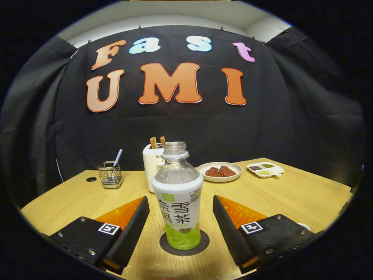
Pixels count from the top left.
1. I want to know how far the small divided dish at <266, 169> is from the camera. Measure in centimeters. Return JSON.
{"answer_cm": 43.5}
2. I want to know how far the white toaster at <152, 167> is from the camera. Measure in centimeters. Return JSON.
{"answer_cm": 33.9}
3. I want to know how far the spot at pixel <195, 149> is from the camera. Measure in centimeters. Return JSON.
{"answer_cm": 64.5}
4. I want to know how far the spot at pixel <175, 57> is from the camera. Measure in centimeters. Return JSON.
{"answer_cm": 60.2}
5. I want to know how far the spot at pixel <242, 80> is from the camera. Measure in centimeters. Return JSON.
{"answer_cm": 67.8}
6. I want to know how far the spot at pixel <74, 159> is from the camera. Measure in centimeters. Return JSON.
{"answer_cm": 55.0}
